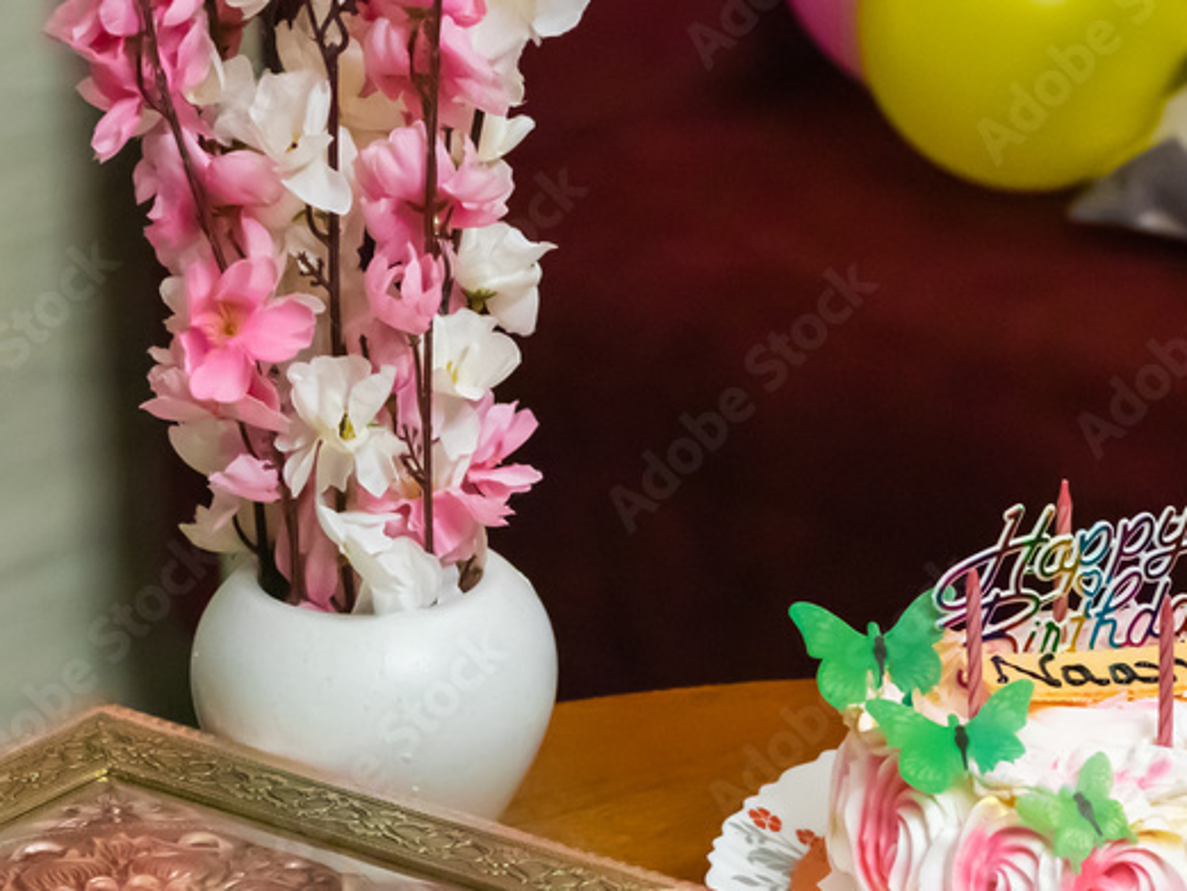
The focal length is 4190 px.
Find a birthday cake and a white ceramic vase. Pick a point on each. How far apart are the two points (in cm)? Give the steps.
Birthday cake: at (1108, 778), depth ≈ 108.3 cm
White ceramic vase: at (386, 687), depth ≈ 118.7 cm
Difference in the image plane ≈ 19.4 cm
Depth difference = 118.7 − 108.3 = 10.4 cm
Distance = √(difference in the image plane² + depth difference²) = √(19.4² + 10.4²) = 22.0 cm
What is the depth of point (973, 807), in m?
1.102
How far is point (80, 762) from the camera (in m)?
1.176
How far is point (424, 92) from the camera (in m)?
1.141
